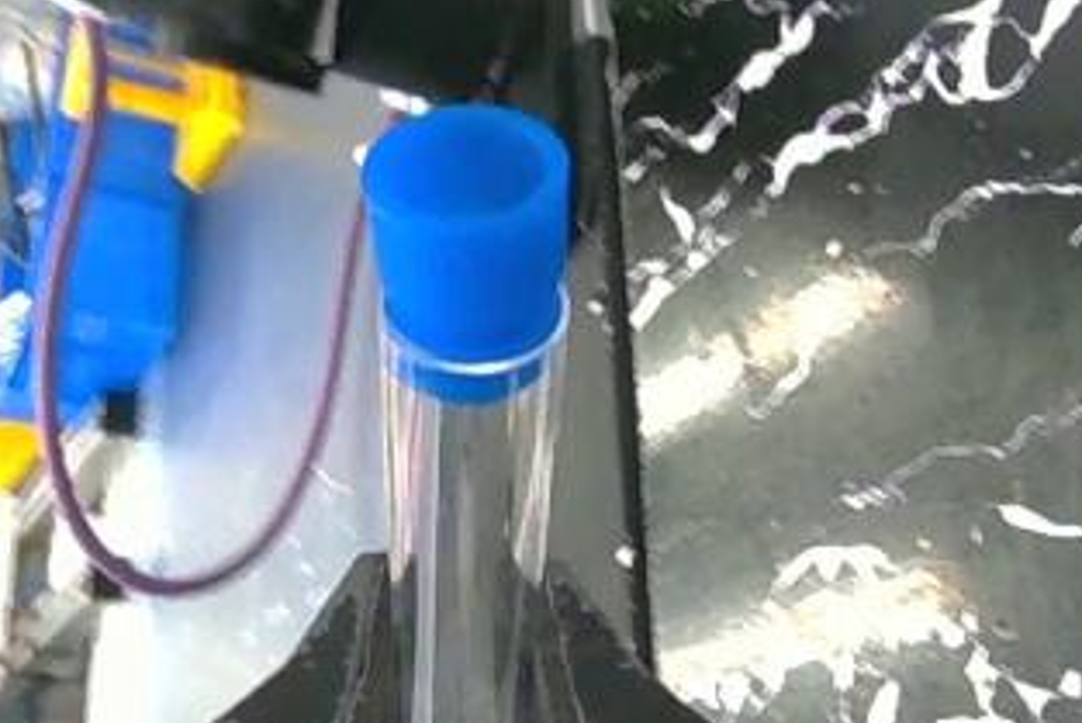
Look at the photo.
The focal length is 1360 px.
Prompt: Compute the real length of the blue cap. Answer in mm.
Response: About 20 mm.

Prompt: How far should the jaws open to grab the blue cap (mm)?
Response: About 12 mm.

